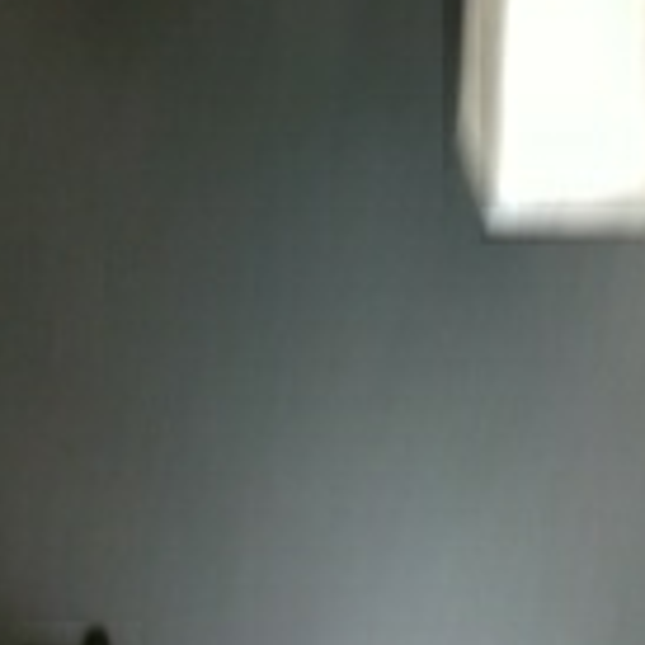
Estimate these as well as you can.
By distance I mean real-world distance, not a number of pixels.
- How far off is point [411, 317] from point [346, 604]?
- around 34 millimeters
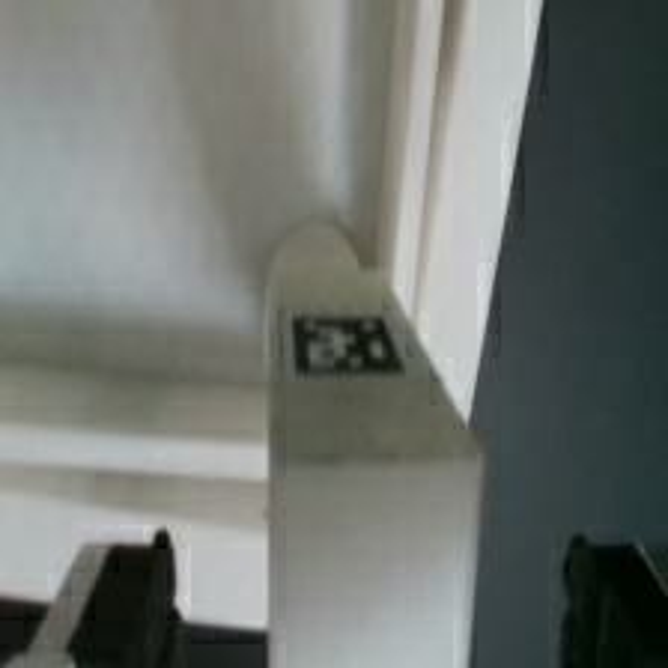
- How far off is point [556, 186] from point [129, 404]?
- around 147 millimeters
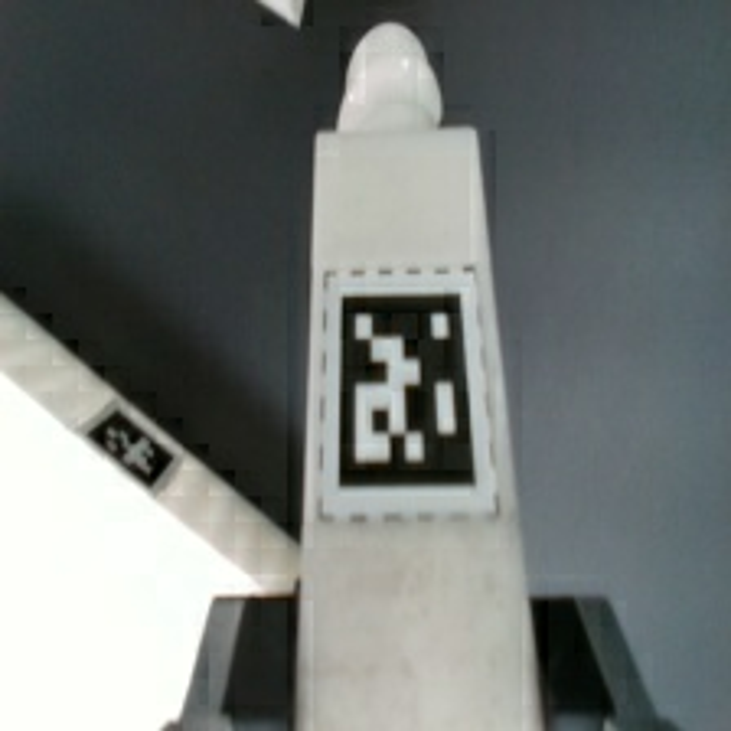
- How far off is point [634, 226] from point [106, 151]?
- around 172 millimeters
